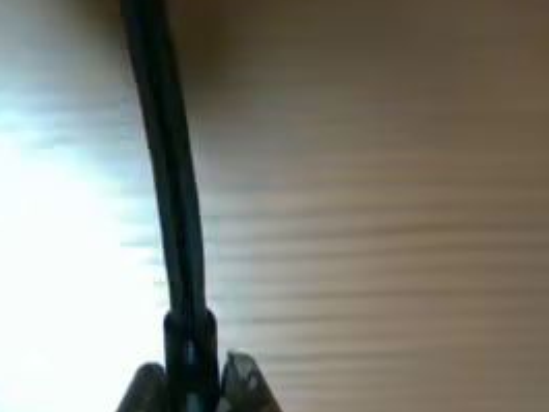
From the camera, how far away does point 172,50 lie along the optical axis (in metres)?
0.114

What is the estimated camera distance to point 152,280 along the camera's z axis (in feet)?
0.443

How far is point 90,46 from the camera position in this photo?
111 millimetres

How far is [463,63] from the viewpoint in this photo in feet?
0.419

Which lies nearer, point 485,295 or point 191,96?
point 191,96

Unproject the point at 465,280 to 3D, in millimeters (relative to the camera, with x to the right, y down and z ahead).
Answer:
(40, 16, 151)

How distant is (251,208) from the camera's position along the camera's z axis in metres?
0.132

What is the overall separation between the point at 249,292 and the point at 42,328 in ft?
0.143

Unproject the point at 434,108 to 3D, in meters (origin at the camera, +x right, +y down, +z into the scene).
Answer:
(0.029, -0.018, 0.131)

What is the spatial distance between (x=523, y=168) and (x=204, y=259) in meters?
0.066

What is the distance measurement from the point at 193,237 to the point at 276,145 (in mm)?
24

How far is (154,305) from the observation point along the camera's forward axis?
138 millimetres

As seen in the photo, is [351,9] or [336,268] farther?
[336,268]

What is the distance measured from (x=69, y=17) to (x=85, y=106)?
16 mm

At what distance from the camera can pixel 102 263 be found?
5.15 inches

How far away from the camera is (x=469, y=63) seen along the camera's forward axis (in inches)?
5.03

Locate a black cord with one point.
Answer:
[154,129]
